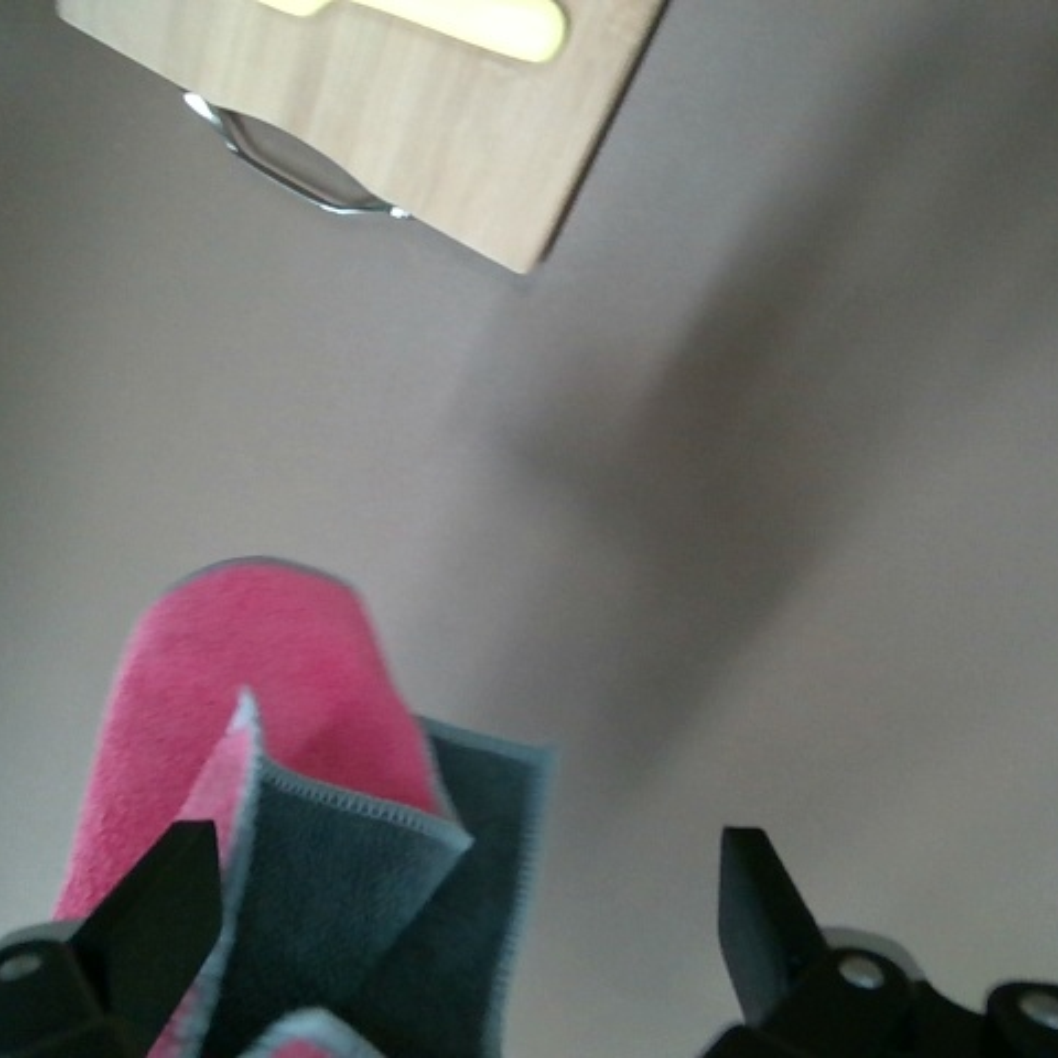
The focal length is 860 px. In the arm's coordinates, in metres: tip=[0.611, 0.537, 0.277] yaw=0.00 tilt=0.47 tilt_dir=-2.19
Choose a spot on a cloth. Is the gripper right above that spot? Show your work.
Cloth: pixel (254, 662)
Spot straight below the gripper: (670, 389)
Error right in the picture ≈ -0.062 m
Error up in the picture ≈ 0.012 m, after correcting for the viewing angle (in raw pixels, the point is below the landing spot)
Picture right, in the arm's axes = (cos(yaw), sin(yaw)) = (cos(0.00), sin(0.00)) = (1.000, 0.000)
Picture up, in the arm's axes = (-sin(yaw), cos(yaw)) = (0.000, 1.000)
Move = error right × picture right + error up × picture up = -0.062 × (1.000, 0.000) + 0.012 × (0.000, 1.000) = (-0.062, 0.012) m
New position = tip + move = (0.611, 0.537) + (-0.062, 0.012) = (0.549, 0.549) m
Distance to move = √((-0.062)² + 0.012²) = 0.063 m
Lined up (within 0.02 m)? 0.063 ≥ 0.02, so no
